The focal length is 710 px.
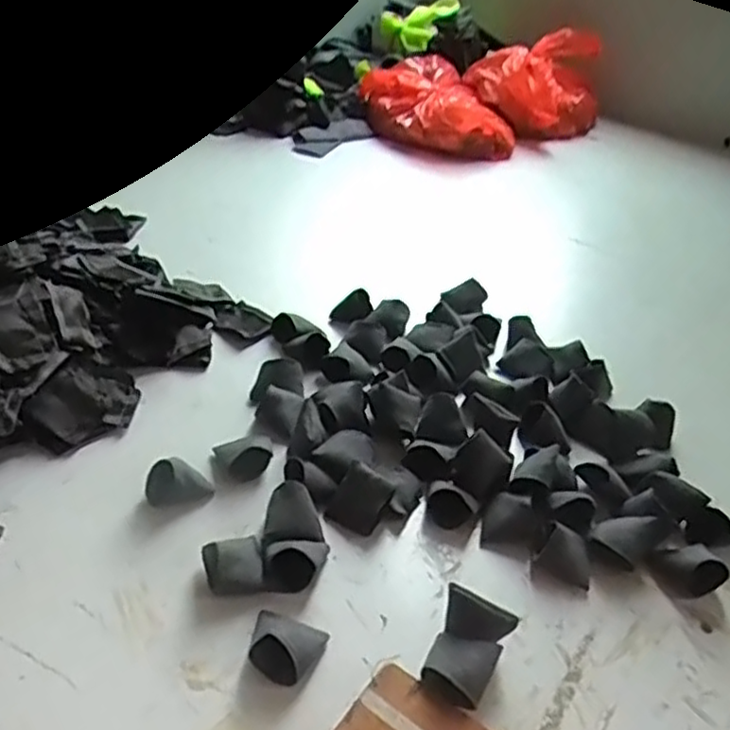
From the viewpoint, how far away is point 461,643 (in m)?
0.411

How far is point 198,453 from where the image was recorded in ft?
1.743

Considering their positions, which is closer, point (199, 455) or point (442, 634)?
point (442, 634)

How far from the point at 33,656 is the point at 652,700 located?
35.3cm

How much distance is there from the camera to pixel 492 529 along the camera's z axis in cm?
49.9

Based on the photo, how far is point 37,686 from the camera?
0.383m

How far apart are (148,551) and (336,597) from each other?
0.409 feet

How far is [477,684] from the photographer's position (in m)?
0.390

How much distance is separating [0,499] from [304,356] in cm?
26.1

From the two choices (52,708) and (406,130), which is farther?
(406,130)

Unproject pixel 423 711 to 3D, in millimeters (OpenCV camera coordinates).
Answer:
(31, 186, 383)

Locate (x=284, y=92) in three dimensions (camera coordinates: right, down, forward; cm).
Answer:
(-12.0, -40.4, 105.8)

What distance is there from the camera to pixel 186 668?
0.400m

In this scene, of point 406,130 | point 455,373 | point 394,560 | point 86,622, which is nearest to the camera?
point 86,622

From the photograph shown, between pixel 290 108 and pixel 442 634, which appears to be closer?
pixel 442 634

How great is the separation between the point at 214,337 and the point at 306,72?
0.653 metres

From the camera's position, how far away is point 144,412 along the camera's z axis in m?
0.556

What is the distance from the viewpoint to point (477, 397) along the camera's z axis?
573 millimetres

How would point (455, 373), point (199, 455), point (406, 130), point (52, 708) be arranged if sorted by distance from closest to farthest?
point (52, 708) → point (199, 455) → point (455, 373) → point (406, 130)

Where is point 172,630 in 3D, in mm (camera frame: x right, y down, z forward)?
(-112, 155, 417)

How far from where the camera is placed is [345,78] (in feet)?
3.707

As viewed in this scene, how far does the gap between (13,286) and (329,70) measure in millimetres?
747

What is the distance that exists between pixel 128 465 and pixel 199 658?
0.166 meters
